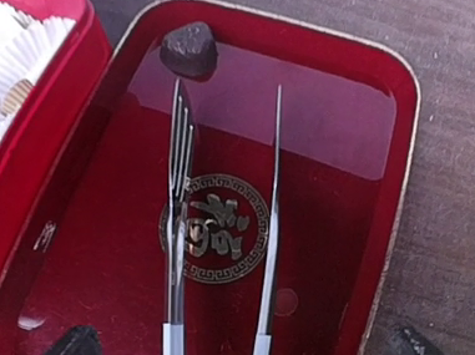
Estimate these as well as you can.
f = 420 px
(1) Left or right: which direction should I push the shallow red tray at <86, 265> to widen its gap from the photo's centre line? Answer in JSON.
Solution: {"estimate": "left"}
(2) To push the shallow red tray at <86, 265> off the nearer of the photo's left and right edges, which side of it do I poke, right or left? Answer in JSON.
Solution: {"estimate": "right"}
